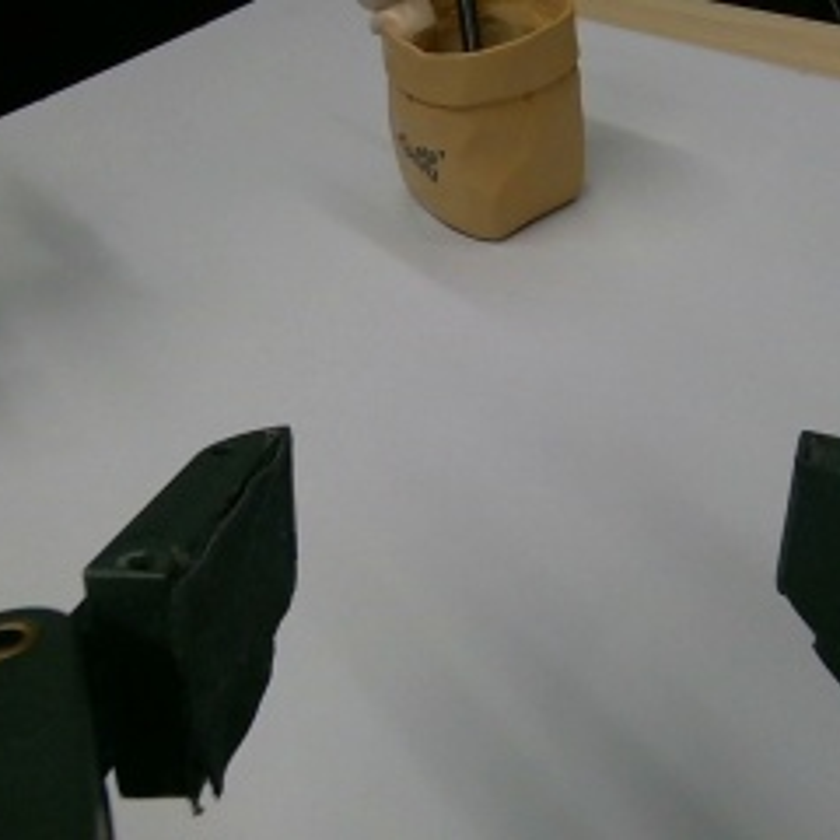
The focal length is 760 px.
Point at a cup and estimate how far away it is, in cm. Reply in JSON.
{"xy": [481, 120], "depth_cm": 27.3}
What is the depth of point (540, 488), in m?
0.225
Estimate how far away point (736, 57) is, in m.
0.383
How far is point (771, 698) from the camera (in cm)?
17.3
